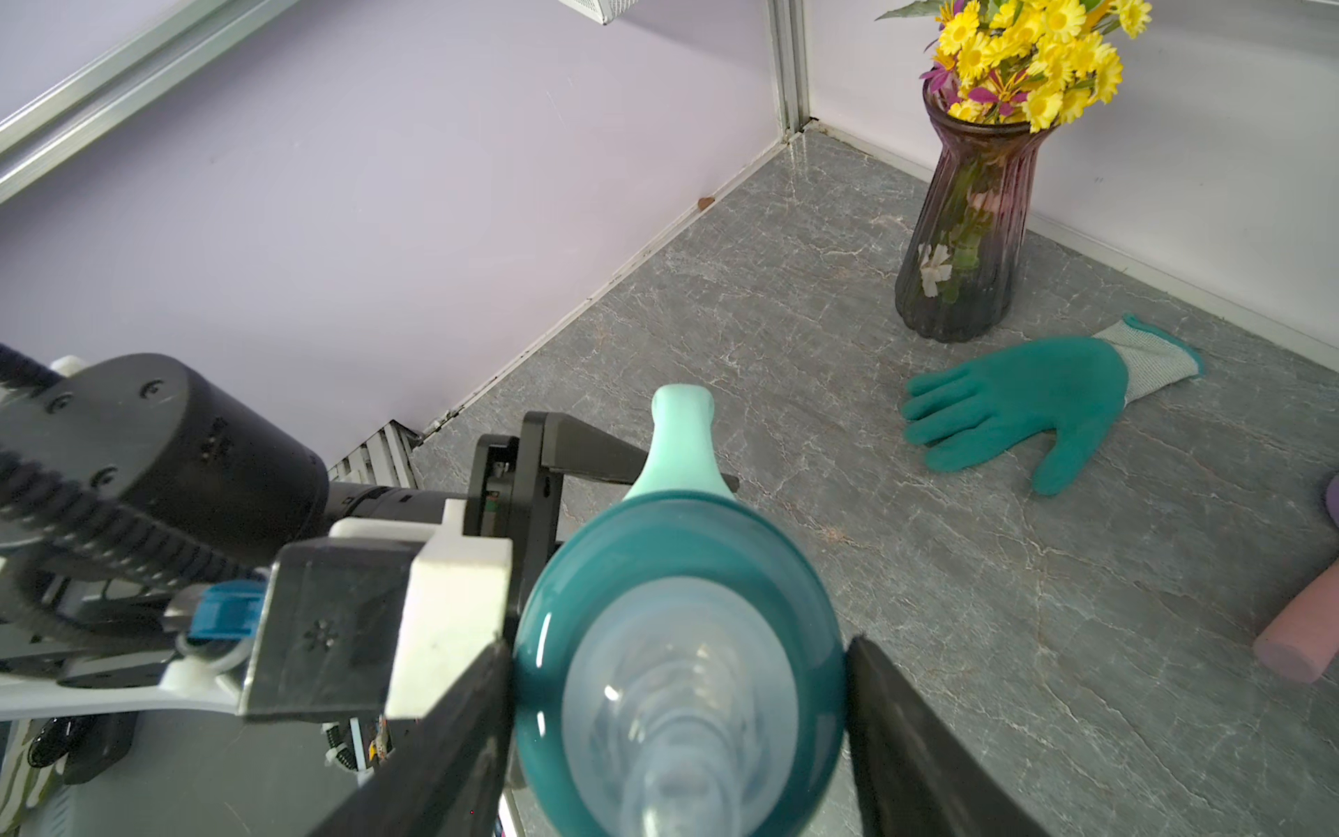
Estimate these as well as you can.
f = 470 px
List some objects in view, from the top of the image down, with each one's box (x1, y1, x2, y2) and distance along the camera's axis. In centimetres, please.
yellow flower bouquet: [880, 0, 1151, 341], 28.5 cm
purple glass vase: [895, 84, 1050, 342], 39.9 cm
teal glove: [902, 315, 1204, 495], 40.7 cm

